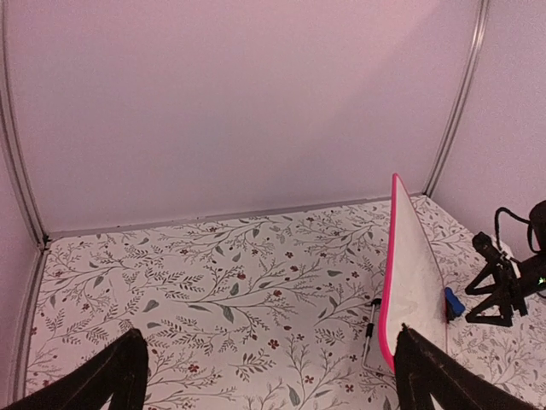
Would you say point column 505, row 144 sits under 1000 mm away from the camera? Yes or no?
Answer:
Yes
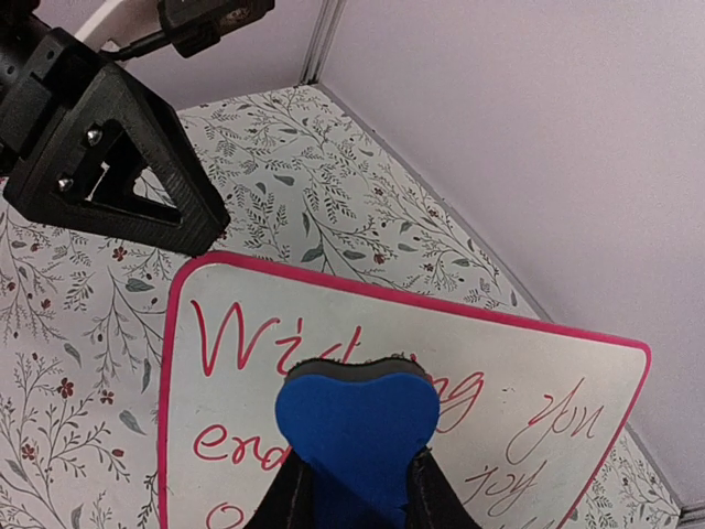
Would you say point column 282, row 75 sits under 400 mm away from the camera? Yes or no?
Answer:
No
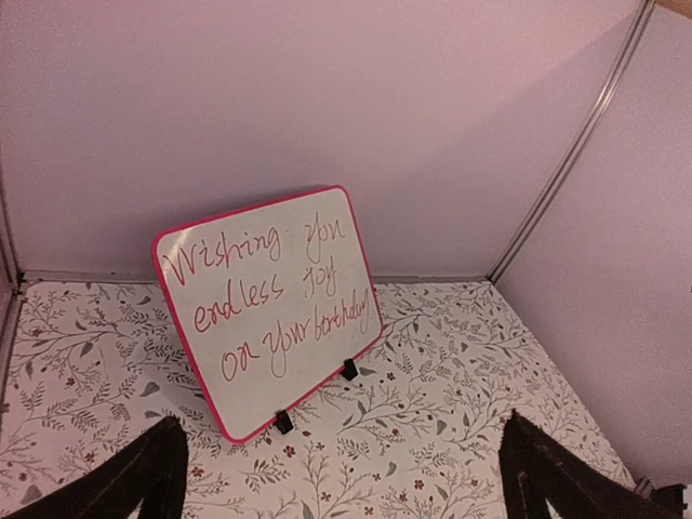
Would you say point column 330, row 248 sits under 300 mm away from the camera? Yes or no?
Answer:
No
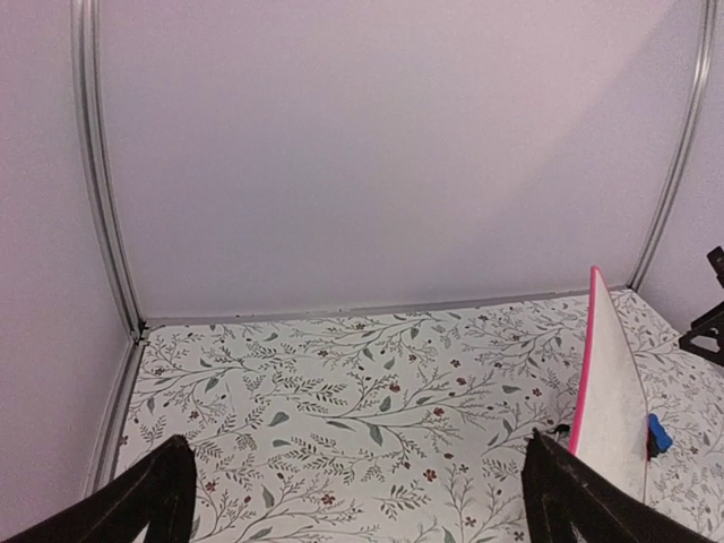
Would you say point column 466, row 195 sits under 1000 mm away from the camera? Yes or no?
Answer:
Yes
